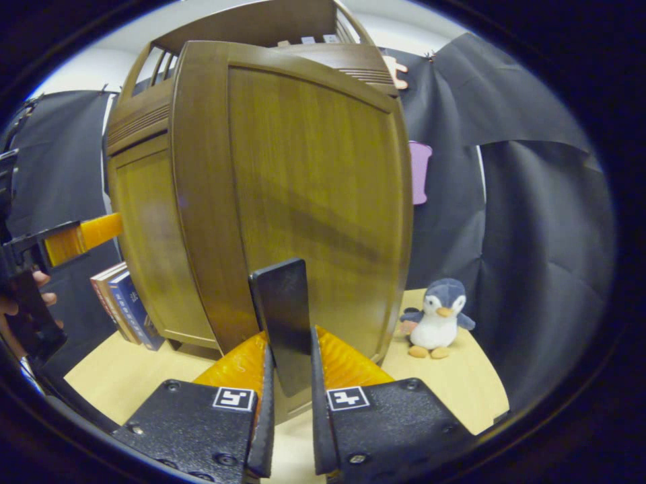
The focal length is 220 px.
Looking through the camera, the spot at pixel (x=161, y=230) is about 301 millimeters away.
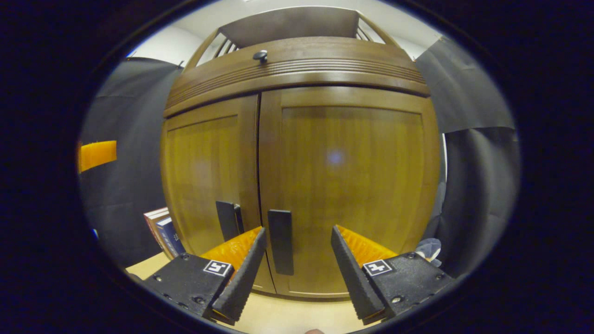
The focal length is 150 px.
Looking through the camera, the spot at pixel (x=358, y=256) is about 85 millimeters away.
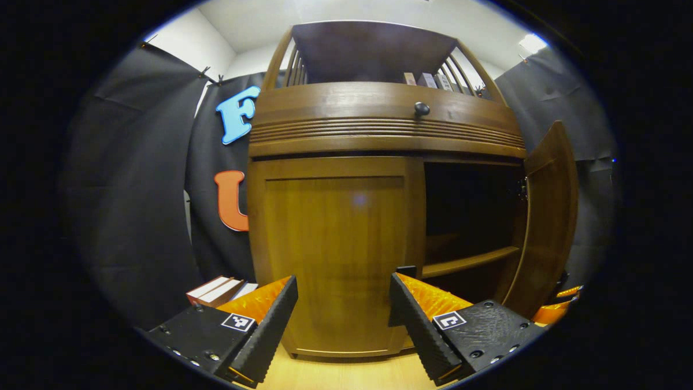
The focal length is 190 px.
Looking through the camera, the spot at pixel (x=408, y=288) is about 110 millimeters away.
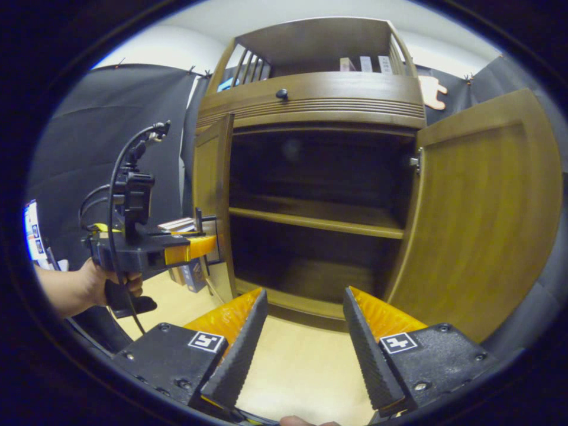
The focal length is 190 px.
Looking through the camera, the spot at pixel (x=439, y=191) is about 195 millimeters away.
